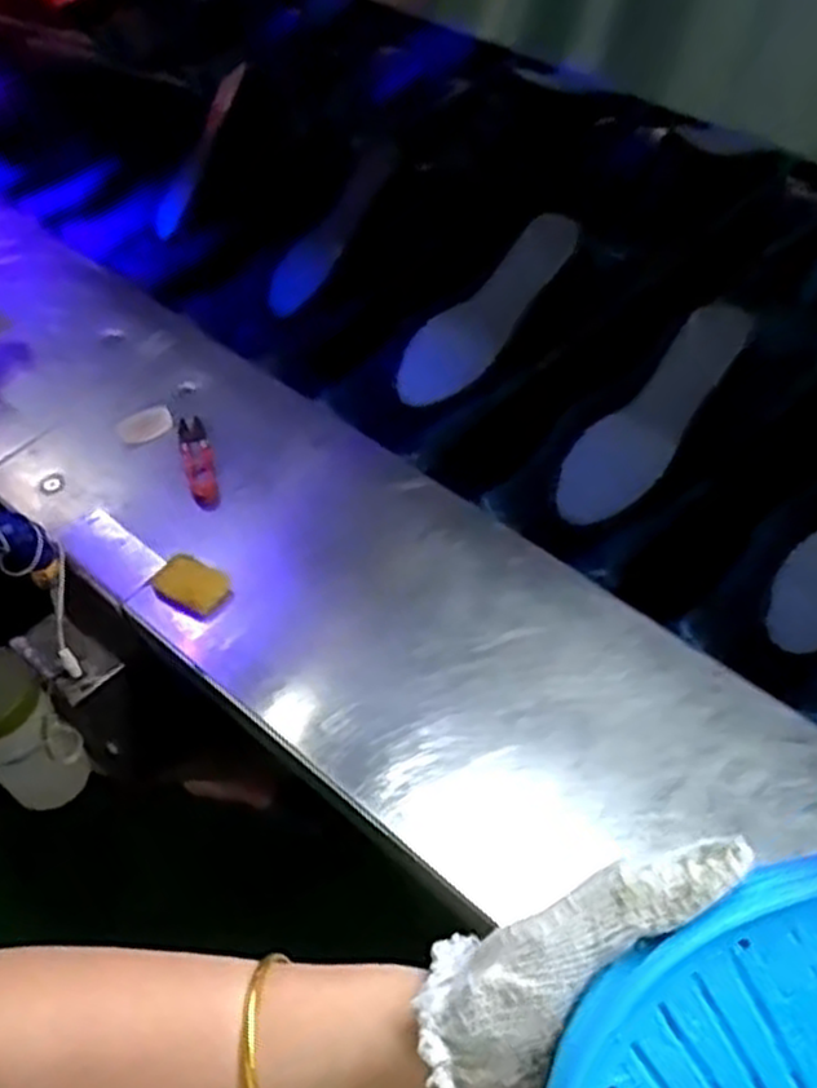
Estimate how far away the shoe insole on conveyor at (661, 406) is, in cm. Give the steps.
Edge pixels: (749, 316), (563, 518)
True size ≈ 22.1 cm
Apparent size = √((749 - 563)² + (518 - 316)²) = 275 px
Focal length ≈ 970 px
Depth = focal length · true size / apparent size = 970 · 22.1 / 275 = 78.0 cm
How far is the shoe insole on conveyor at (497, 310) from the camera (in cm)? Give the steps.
Edge pixels: (400, 398), (577, 232)
True size ≈ 21.7 cm
Apparent size = √((577 - 400)² + (398 - 232)²) = 243 px
Depth = focal length · true size / apparent size = 970 · 21.7 / 243 = 86.6 cm
